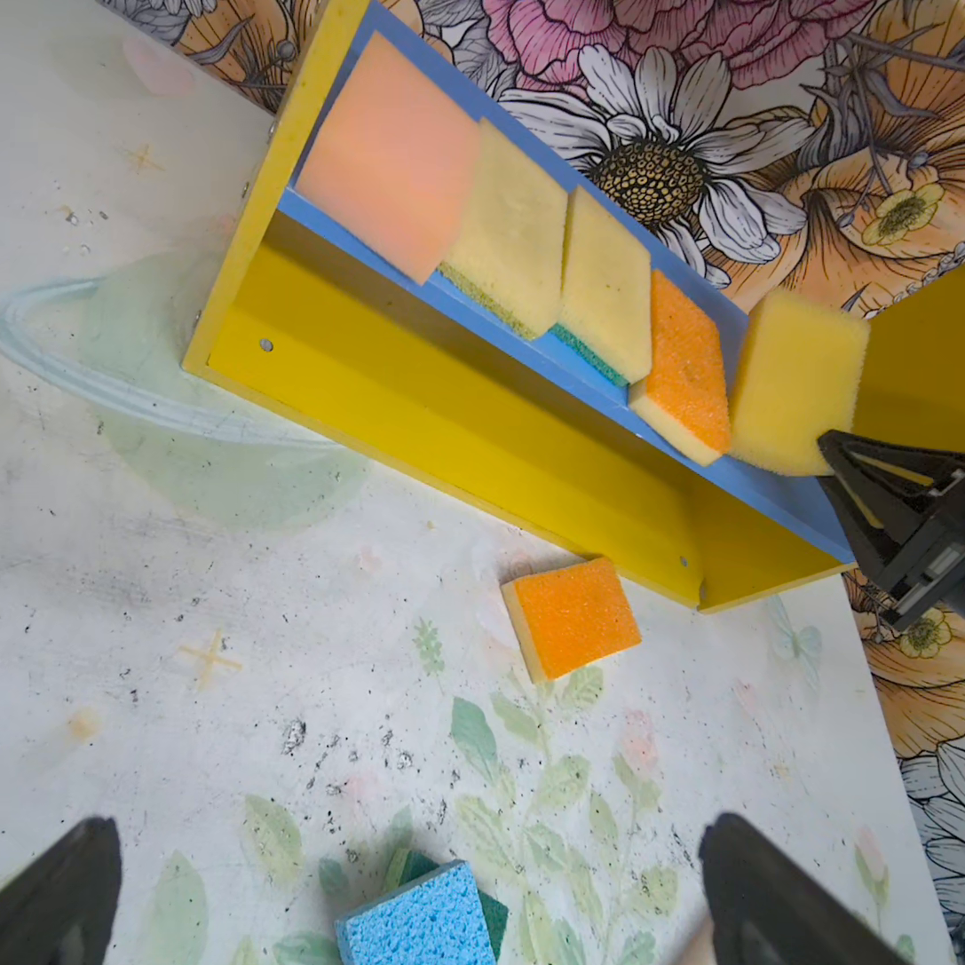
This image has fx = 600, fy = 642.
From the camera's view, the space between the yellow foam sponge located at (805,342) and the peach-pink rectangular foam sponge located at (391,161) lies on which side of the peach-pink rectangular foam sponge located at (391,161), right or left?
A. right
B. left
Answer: A
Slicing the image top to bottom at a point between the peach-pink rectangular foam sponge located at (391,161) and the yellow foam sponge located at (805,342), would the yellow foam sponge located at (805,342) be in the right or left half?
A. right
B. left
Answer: A
